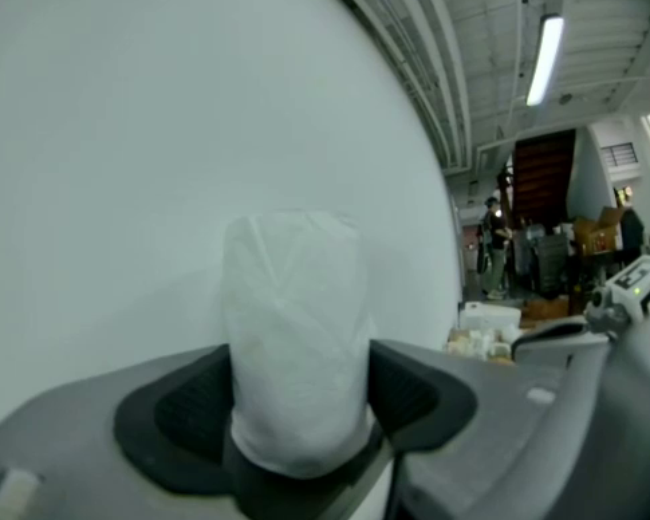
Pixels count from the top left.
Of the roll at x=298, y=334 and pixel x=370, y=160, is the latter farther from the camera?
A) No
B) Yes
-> B
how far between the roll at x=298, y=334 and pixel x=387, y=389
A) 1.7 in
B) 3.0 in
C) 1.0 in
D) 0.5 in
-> A
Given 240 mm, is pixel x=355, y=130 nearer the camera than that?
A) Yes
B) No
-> B
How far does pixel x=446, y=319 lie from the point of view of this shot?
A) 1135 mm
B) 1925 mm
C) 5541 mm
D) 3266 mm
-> A
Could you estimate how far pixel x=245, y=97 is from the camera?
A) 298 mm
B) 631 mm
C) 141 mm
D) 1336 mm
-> C
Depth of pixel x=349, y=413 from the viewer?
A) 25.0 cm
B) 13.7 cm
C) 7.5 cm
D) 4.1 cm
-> C
